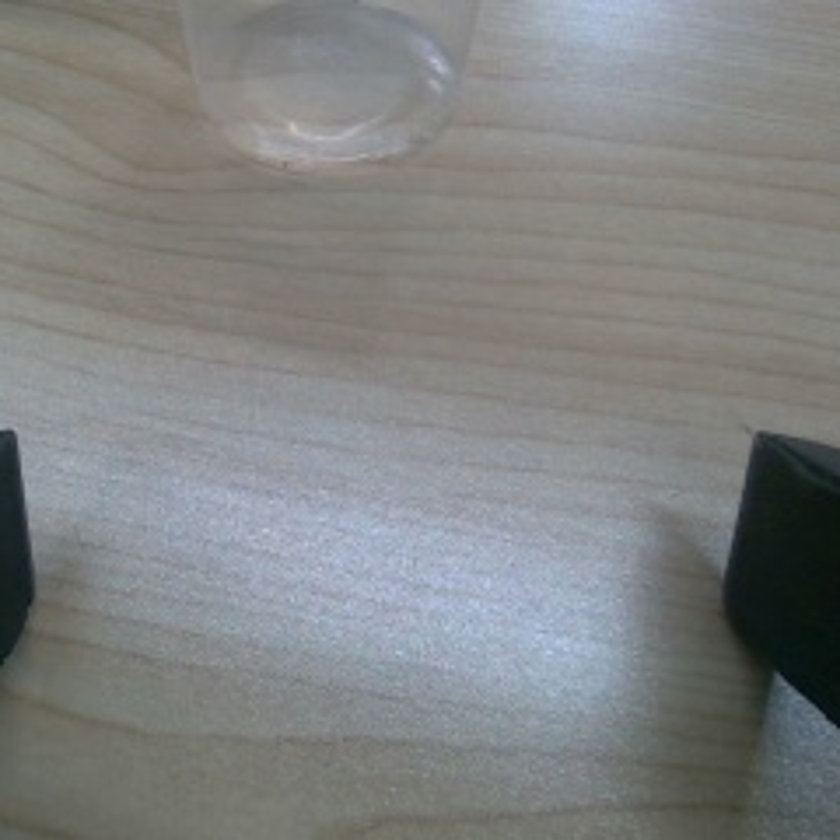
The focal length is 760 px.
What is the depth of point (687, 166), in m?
0.134
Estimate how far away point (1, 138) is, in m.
0.138
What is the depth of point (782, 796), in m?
0.090
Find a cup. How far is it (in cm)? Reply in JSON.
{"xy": [323, 75], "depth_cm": 14.4}
